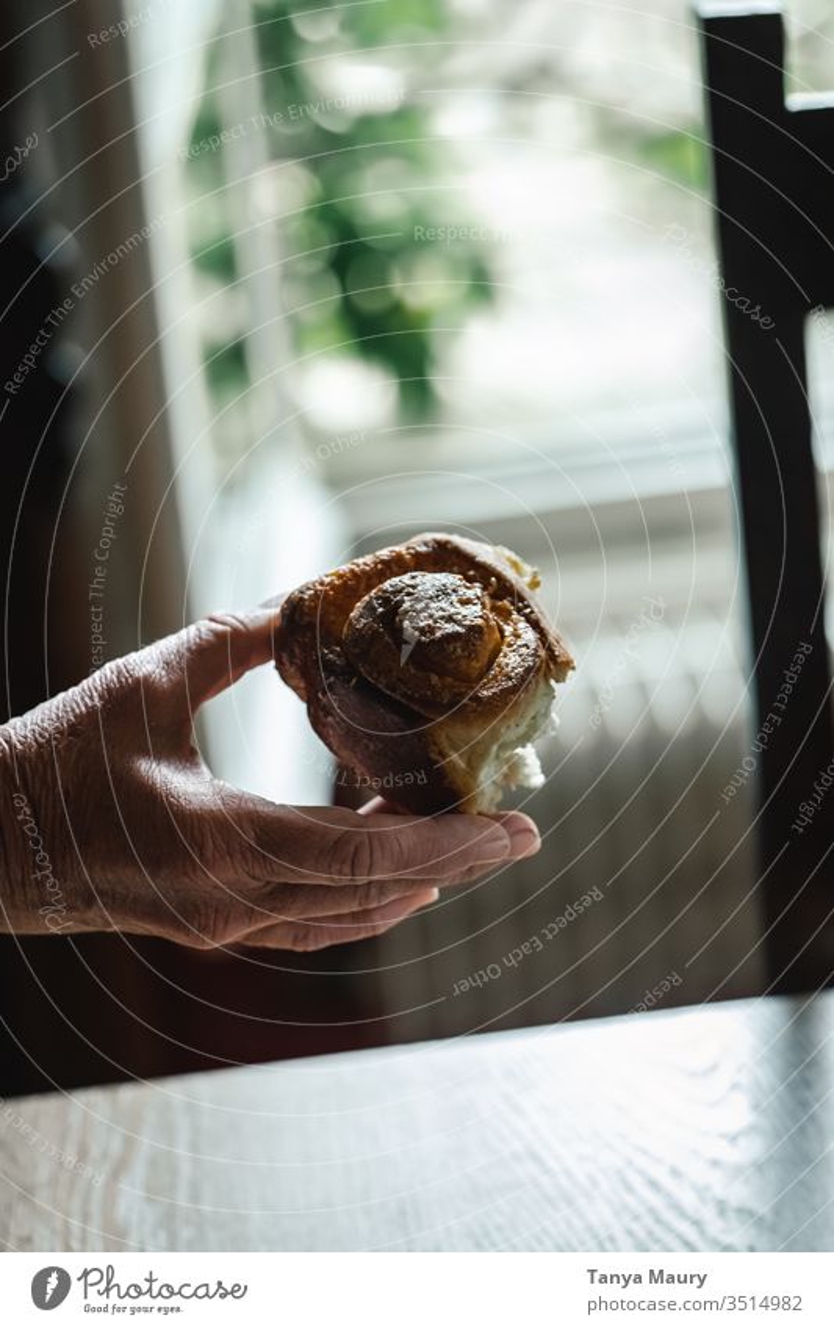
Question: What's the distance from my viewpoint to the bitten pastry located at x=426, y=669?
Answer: 53.7 centimeters

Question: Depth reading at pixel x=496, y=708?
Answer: 53.9 centimeters

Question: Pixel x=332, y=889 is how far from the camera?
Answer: 58.1 centimeters

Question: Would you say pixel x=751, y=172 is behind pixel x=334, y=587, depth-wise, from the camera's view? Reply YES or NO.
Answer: YES

